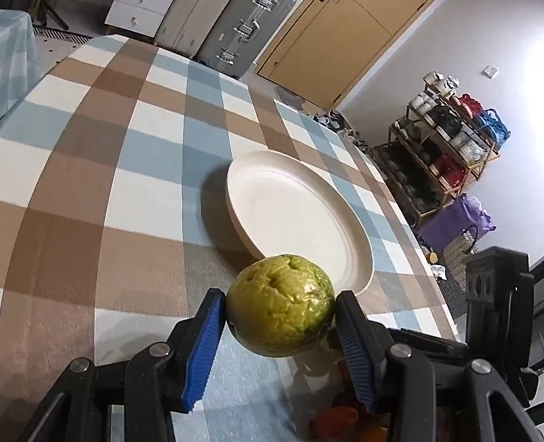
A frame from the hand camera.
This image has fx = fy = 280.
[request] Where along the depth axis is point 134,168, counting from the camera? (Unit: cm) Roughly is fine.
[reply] 23 cm
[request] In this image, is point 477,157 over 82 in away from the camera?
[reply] no
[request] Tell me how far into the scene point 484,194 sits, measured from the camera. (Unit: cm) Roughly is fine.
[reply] 146 cm
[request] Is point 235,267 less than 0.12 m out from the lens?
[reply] no
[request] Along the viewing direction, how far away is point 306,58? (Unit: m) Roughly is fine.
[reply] 2.17 m
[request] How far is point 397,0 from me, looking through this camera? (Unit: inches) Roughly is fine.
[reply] 69 in
